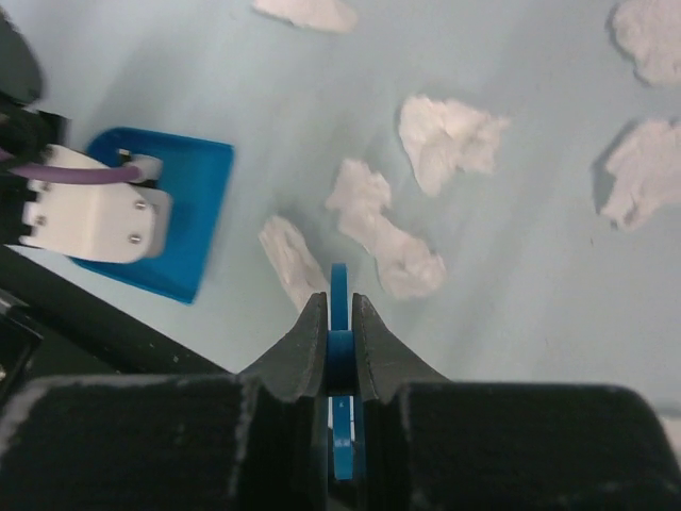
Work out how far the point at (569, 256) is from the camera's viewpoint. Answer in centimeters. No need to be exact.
31 centimeters.
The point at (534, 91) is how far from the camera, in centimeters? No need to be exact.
33 centimeters.
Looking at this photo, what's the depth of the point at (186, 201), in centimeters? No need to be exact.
35 centimeters.
